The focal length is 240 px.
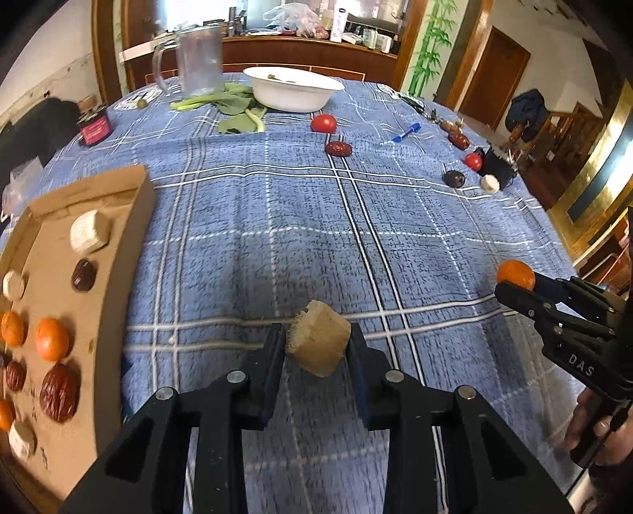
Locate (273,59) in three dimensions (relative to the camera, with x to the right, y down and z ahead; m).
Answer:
(-0.153, -0.744, 0.631)

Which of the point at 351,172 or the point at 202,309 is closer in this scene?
the point at 202,309

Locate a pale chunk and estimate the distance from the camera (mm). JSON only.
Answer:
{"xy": [490, 183], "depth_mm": 269}

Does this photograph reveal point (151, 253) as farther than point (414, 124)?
No

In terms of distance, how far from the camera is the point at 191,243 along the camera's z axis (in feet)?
0.54

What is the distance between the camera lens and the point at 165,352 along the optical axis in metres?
0.12

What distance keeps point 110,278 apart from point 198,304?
0.200ft

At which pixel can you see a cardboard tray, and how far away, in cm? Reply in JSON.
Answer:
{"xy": [118, 285], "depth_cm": 11.6}

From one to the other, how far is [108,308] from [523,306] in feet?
0.88

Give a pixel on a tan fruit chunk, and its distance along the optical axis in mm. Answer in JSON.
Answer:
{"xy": [319, 342], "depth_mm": 104}

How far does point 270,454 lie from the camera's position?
3.97 inches

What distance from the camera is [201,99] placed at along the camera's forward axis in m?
0.29

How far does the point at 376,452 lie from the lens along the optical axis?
10.7cm

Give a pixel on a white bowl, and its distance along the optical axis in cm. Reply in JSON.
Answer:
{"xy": [293, 93], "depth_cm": 26.1}

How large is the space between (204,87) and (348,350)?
43.3cm

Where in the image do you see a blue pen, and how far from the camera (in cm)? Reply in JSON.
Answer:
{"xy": [410, 130], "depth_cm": 32.7}

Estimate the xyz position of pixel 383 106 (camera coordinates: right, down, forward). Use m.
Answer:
(0.131, -0.307, 0.382)

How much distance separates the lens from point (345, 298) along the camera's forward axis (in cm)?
16.0

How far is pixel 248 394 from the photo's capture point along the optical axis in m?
0.07

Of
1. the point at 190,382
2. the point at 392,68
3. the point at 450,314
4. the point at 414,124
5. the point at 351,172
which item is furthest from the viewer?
the point at 392,68

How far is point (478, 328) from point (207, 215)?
0.24 metres

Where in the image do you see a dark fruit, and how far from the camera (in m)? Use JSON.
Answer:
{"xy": [455, 178], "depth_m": 0.251}

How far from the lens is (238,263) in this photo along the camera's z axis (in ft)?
0.54
